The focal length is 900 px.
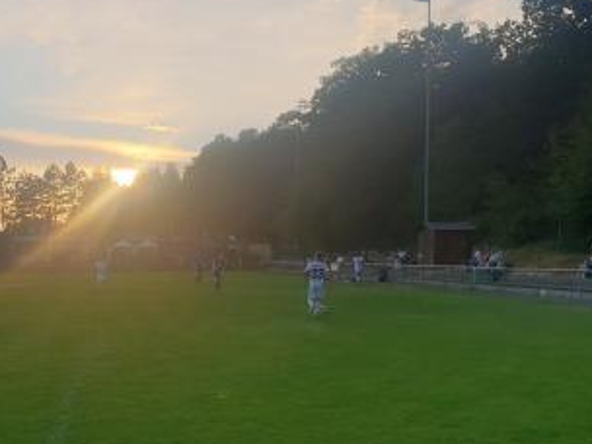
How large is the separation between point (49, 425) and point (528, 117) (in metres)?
66.0

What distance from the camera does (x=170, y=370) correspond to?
1380cm

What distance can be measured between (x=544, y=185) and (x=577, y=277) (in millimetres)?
28969

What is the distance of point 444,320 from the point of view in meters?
24.2

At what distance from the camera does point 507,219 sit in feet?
200

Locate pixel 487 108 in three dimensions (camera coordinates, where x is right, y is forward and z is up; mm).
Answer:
(15202, 74617, 9015)

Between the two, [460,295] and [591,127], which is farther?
[591,127]

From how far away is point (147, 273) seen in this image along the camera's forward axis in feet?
228

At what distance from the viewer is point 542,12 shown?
69026mm

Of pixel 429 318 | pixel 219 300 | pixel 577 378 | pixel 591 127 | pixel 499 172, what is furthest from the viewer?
pixel 499 172

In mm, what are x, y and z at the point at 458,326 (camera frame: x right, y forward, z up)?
(3932, 22236, -2560)

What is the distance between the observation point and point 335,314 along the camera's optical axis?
26.5 m

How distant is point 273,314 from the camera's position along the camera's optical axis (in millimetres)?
26370

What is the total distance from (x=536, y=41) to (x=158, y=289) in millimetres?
40872

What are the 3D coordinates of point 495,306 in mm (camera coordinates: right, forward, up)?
(6469, 29967, -2801)

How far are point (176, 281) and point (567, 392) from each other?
1635 inches

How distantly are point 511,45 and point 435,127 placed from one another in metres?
8.99

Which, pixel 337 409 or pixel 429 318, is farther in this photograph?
pixel 429 318

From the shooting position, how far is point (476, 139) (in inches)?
2851

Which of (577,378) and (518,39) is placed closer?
(577,378)

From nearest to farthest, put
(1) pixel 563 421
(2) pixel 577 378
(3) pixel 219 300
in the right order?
1. (1) pixel 563 421
2. (2) pixel 577 378
3. (3) pixel 219 300

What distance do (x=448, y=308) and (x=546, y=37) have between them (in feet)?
149

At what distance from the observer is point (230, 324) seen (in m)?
22.7
